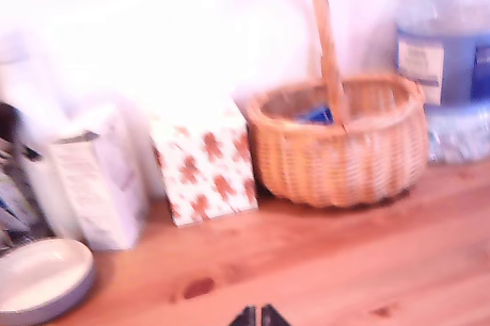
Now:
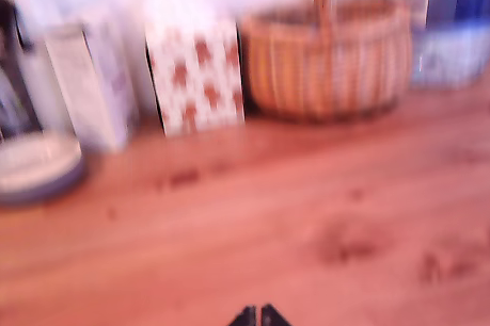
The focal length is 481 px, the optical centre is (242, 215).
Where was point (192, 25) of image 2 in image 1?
[199, 119]
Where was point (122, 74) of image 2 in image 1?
[129, 171]
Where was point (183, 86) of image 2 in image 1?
[192, 180]
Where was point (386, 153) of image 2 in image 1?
[410, 248]
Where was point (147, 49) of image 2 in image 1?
[154, 146]
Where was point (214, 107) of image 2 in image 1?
[225, 198]
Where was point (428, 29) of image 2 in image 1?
[443, 106]
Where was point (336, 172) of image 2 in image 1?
[358, 273]
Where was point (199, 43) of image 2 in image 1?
[206, 137]
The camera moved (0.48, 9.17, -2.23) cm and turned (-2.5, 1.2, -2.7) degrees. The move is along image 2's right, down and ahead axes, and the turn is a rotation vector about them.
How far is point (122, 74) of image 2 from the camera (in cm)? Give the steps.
Match in image 1: (129, 171)
Lens distortion: small
Without the rotation = (129, 171) rotated by (2.5, -1.2, 2.7) degrees = (120, 144)
Parallax in y = 144 - 74 = 70 px
Pixels from centre = 144 - 215 = -71 px
Depth = (focal length · move down - pixels from centre · move ahead) / parallax = (481 · 9.17 - (-71) · (-2.23)) / 70 = (4410.77 - 158.33) / 70 = 4252.44 / 70 = 60.7 cm
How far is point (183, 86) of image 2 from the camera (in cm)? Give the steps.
Match in image 1: (192, 180)
Lens distortion: small
Without the rotation = (192, 180) rotated by (2.5, -1.2, 2.7) degrees = (184, 156)
Parallax in y = 156 - 86 = 70 px
Pixels from centre = 156 - 215 = -59 px
Depth = (focal length · move down - pixels from centre · move ahead) / parallax = (481 · 9.17 - (-59) · (-2.23)) / 70 = (4410.77 - 131.57) / 70 = 4279.2 / 70 = 61.1 cm
